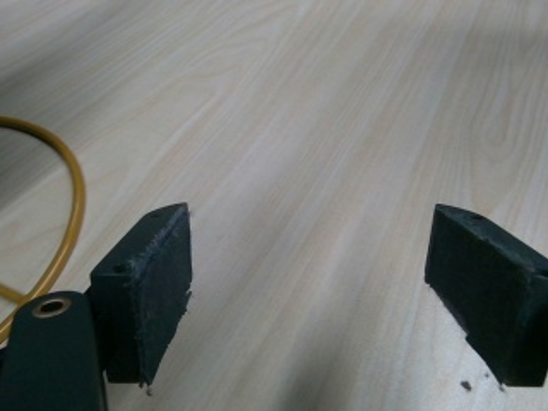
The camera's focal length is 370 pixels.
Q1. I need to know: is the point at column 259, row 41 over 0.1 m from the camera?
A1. Yes.

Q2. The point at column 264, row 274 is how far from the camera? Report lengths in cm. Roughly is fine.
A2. 16 cm.

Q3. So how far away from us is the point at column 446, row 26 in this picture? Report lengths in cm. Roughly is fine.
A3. 28 cm.

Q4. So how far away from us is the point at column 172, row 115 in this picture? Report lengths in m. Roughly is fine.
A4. 0.22 m.

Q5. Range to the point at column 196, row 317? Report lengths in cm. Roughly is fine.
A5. 15 cm.

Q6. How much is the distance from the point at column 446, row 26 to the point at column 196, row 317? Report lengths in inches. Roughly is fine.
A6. 11 in.

